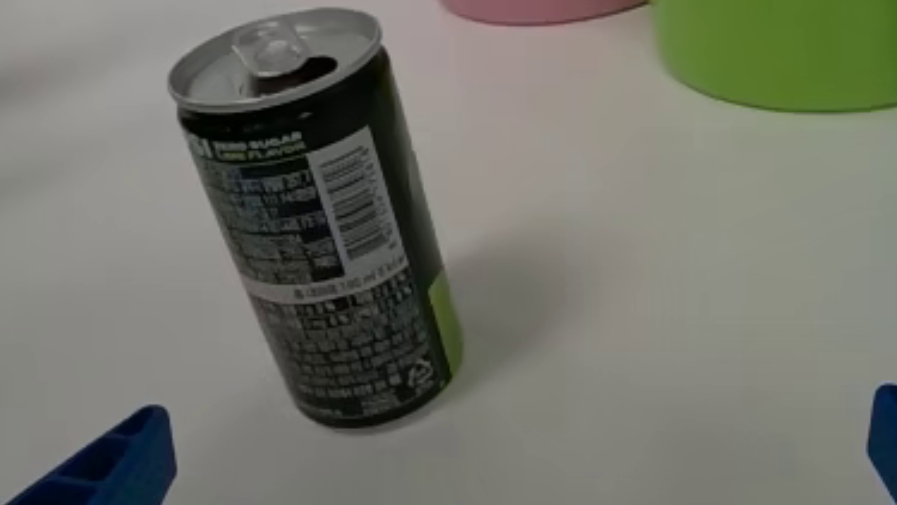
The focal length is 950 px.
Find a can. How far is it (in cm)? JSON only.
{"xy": [326, 214], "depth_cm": 22.1}
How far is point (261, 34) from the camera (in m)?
0.240
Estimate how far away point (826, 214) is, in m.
0.305
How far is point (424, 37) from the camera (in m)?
0.492
